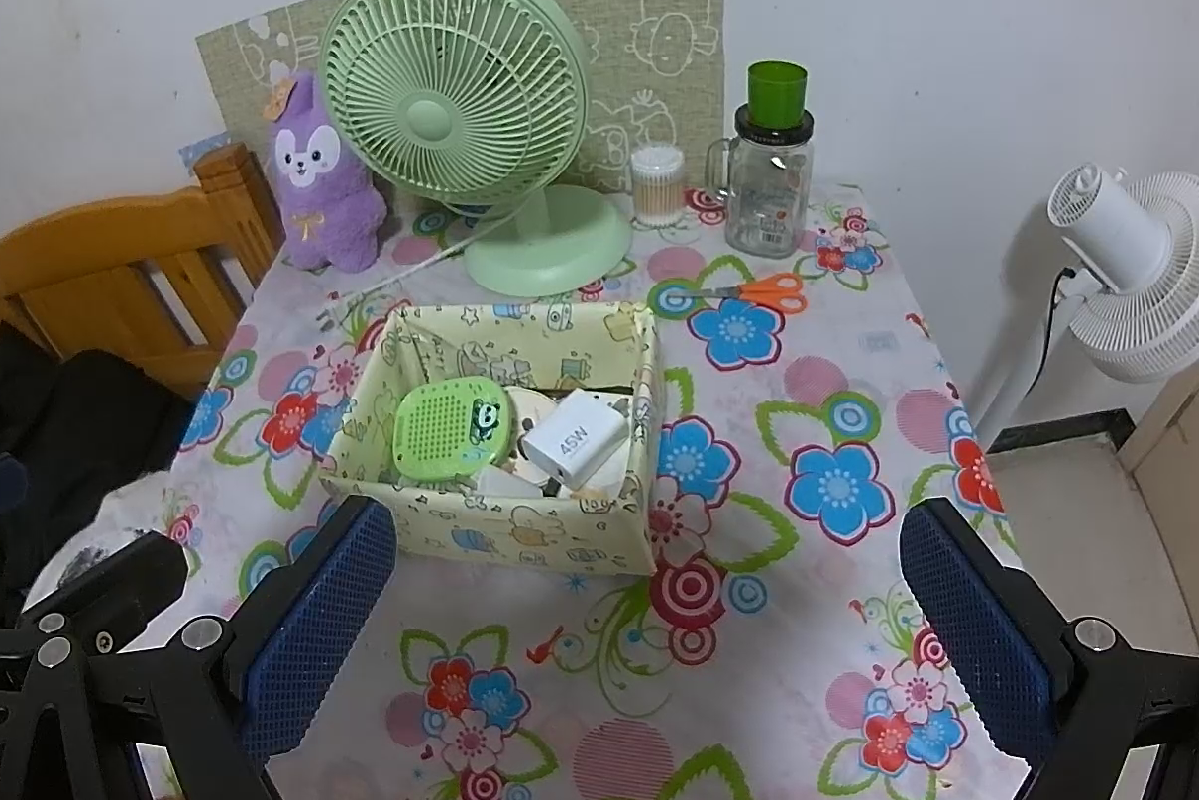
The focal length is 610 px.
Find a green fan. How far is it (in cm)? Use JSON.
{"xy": [450, 63], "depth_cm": 37.1}
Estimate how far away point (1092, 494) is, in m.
1.130
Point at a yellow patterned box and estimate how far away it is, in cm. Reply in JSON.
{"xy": [527, 345], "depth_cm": 44.2}
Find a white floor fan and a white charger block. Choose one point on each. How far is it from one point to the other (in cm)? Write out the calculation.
White floor fan: pixel (1154, 296), depth ≈ 54.7 cm
White charger block: pixel (571, 444), depth ≈ 39.4 cm
Difference in the image plane ≈ 67.3 cm
Depth difference = 54.7 - 39.4 = 15.3 cm
Straight-line distance = √(difference in the image plane² + depth difference²) = √(67.3² + 15.3²) = 69.0 cm
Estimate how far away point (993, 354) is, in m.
0.963
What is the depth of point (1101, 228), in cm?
55.4
